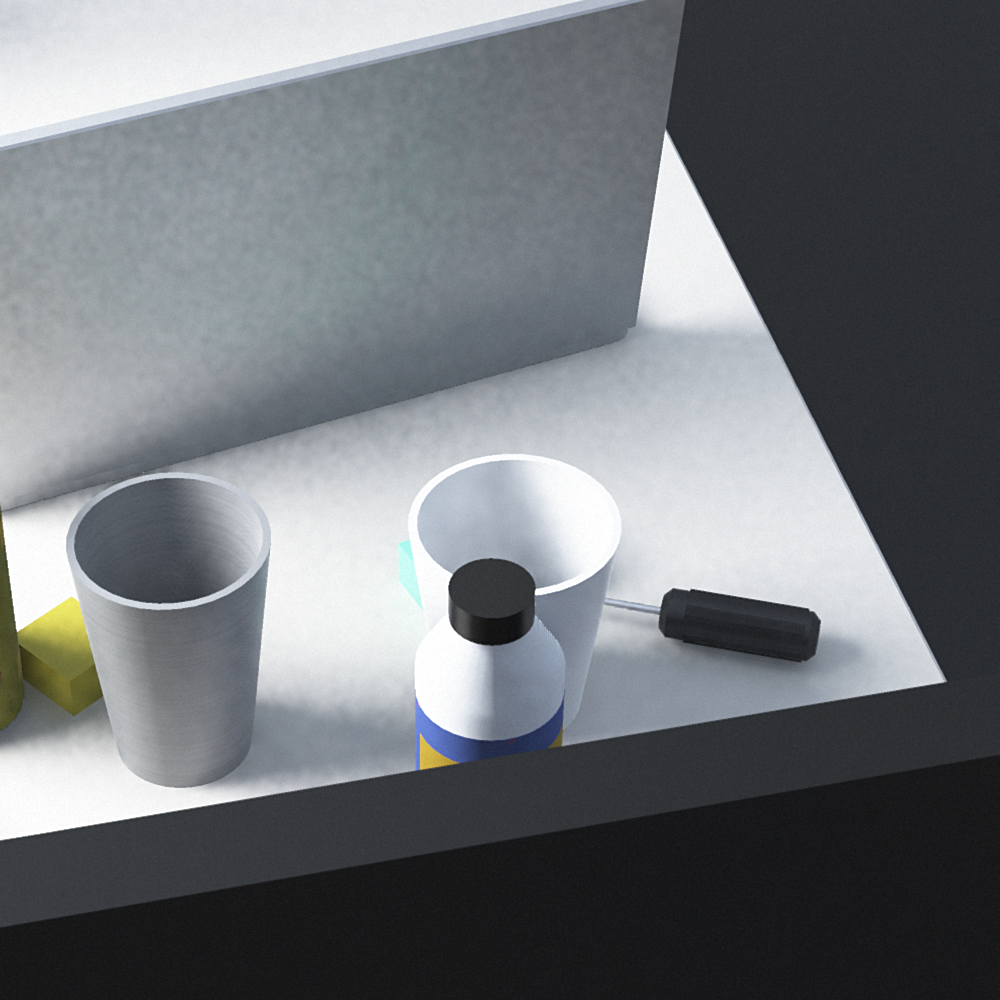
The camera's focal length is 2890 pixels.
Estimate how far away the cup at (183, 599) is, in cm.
109.2
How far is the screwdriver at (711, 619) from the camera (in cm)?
112.4
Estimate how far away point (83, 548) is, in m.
1.038
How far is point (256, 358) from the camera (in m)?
1.184
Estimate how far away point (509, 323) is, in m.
1.237
